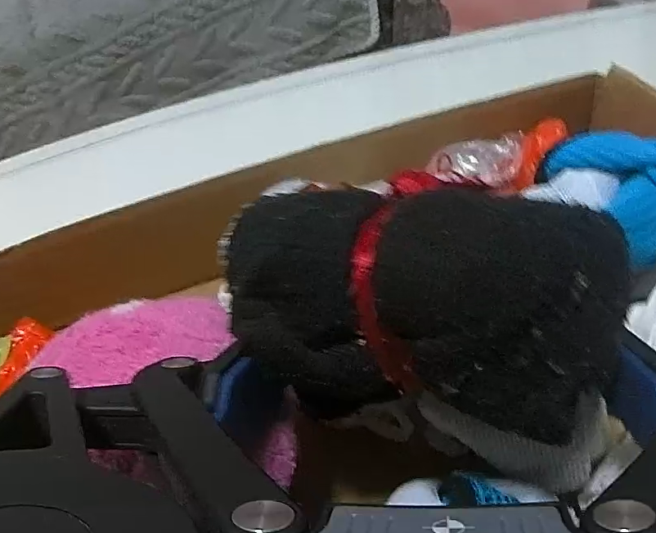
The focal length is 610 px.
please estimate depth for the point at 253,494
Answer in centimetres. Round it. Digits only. 7
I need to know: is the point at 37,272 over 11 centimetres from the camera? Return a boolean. true
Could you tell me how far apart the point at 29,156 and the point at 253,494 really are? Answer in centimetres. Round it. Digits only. 35
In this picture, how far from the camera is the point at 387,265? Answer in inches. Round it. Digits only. 5
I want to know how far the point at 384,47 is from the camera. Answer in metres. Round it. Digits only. 1.05
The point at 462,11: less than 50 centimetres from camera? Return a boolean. false
